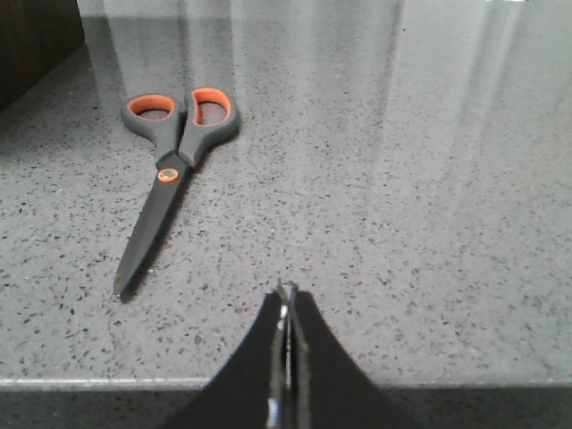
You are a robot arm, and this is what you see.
If the gripper were to line up with the scissors at (171, 171), would it shift left or right?
From the hand's current position, the scissors at (171, 171) is to the left.
Along the direction of approach, how far does the scissors at (171, 171) lie ahead of the tips? Round it.
For the fingertips to be even with the scissors at (171, 171), the arm must advance 10 cm.
